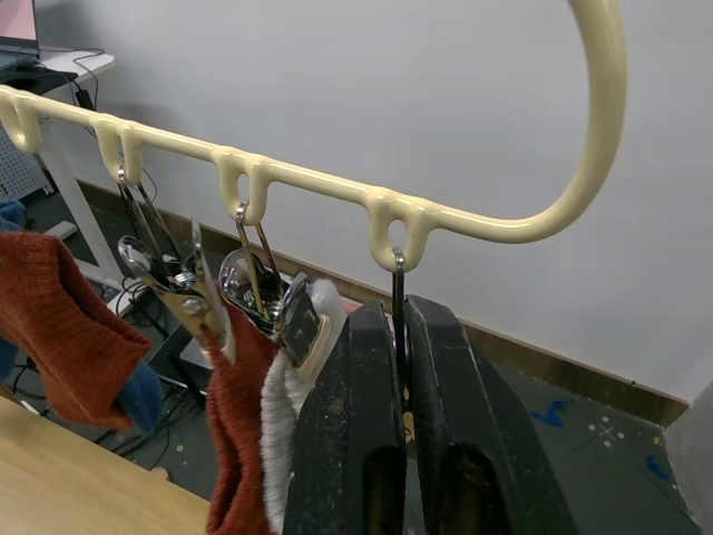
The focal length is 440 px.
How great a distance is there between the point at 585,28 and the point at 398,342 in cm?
7.0

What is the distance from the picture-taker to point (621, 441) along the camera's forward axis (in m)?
0.947

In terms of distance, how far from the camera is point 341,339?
8.2cm

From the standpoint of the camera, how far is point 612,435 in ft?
3.135

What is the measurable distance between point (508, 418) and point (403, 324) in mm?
32

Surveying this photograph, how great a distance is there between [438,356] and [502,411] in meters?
0.013

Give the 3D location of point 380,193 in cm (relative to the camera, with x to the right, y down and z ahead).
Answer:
(0.6, -1.7, 10.7)

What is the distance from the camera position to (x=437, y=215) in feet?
0.343

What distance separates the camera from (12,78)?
867mm

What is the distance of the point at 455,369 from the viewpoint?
0.231 feet

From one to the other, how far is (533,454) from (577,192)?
0.059m

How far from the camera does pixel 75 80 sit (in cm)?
91.9

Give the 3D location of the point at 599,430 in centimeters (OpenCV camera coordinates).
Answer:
(54.7, 37.5, 96.3)

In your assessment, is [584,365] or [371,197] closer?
[371,197]

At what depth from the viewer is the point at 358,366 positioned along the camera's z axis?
0.072 metres

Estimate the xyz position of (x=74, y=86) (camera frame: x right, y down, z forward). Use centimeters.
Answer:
(-62.7, -39.3, 94.9)

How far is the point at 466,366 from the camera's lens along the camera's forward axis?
0.072 metres
